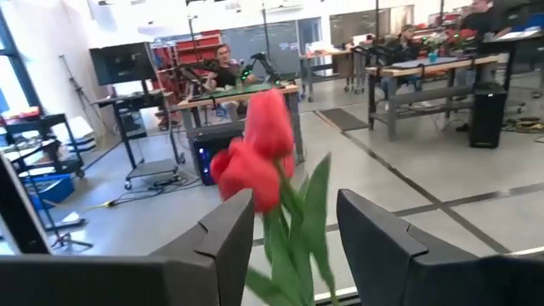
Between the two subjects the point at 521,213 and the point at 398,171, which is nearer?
the point at 521,213

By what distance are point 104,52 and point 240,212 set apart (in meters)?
3.66

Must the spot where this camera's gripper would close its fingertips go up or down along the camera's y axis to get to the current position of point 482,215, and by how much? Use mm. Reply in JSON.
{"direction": "down", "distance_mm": 421}

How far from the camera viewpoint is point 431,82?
3659mm

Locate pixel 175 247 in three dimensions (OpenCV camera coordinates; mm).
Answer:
(-22, 21, 62)

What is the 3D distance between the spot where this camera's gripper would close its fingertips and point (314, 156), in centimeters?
343.7

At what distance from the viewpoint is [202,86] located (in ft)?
11.22

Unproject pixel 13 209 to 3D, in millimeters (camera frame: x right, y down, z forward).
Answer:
(-1644, 342, 1720)

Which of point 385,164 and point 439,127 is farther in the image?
point 439,127

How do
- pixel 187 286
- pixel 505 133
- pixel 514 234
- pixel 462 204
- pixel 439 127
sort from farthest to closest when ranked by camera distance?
1. pixel 439 127
2. pixel 505 133
3. pixel 462 204
4. pixel 514 234
5. pixel 187 286

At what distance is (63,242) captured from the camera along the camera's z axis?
8.008ft

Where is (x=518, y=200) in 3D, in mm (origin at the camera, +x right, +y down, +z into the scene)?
(1881, 345, 2098)

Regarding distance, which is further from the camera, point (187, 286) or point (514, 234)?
point (514, 234)

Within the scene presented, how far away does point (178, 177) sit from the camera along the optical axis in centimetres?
346.8

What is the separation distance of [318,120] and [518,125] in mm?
2770

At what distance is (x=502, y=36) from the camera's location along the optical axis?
11.679 feet

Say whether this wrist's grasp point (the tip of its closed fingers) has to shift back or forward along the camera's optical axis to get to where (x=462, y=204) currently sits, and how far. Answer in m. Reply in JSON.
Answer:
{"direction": "forward", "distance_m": 2.038}

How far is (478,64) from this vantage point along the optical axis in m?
3.29

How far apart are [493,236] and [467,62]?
93.18 inches

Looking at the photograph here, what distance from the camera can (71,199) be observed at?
3388 mm

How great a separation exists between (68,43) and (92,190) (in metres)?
2.61

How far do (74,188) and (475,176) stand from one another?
470.6cm

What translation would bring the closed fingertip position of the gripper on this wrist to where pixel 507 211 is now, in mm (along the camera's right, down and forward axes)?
(1696, 390, 1884)

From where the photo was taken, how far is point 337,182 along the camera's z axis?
2.81m

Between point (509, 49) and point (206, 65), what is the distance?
386.3 cm

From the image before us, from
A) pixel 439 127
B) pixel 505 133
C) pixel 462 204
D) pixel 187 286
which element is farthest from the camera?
pixel 439 127

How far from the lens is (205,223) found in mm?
74
